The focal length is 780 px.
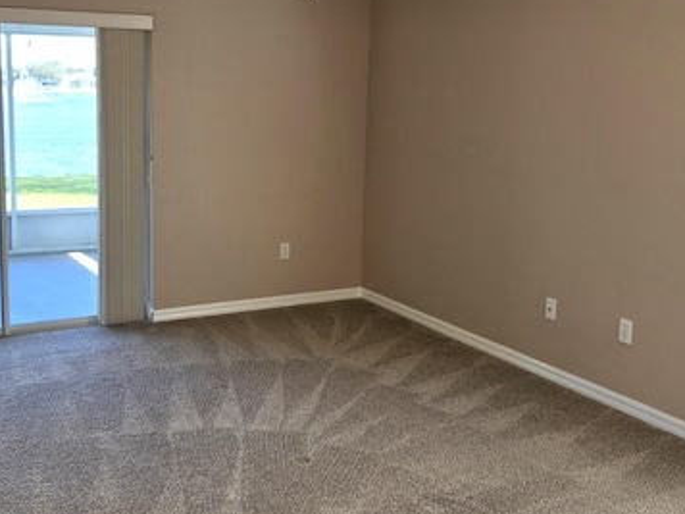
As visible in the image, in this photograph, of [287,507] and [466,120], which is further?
[466,120]

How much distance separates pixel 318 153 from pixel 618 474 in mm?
3122

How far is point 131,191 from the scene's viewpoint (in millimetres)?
5137

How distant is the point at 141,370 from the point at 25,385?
0.64 meters

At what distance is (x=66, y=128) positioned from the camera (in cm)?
594

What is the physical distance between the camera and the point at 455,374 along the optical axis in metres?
4.64

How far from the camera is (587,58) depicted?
4.16 meters

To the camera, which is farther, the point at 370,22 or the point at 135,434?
the point at 370,22

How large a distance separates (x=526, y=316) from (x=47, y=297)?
3449mm

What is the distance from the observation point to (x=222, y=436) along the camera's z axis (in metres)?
3.68

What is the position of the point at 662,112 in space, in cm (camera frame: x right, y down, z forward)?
(152, -69, 383)

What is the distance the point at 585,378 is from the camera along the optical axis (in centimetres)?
441

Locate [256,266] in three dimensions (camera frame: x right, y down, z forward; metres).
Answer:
(-0.63, 0.07, 5.70)

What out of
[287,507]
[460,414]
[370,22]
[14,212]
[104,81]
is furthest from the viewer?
[14,212]

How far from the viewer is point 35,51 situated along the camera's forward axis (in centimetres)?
560

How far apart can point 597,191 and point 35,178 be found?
4667mm

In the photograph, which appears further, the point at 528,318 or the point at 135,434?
the point at 528,318

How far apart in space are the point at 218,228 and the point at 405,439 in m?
2.32

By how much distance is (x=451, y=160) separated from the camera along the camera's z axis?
16.9 feet

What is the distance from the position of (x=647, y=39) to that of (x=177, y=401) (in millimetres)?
2945

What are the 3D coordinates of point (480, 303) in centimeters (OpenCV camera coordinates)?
(86, 28, 506)

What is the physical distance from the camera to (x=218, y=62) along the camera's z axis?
205 inches

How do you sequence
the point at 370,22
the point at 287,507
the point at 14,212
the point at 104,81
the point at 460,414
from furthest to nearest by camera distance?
the point at 14,212 > the point at 370,22 > the point at 104,81 > the point at 460,414 > the point at 287,507
